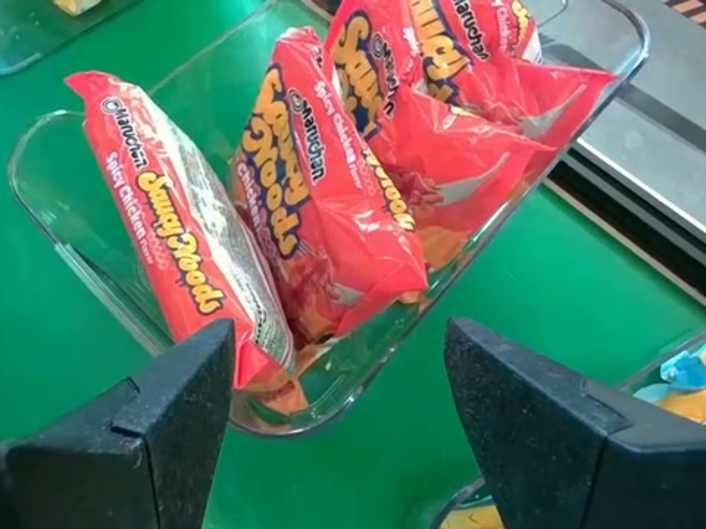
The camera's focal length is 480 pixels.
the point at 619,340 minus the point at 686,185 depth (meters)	-1.202
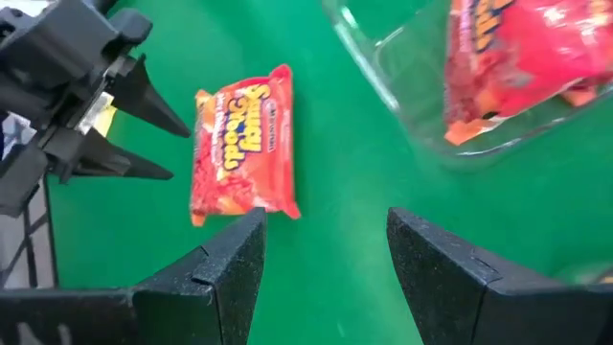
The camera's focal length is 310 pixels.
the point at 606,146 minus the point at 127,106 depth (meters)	-0.074
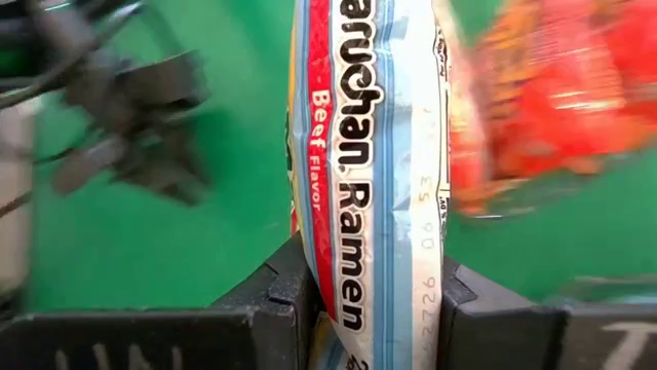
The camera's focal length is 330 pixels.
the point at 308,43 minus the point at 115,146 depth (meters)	-0.192
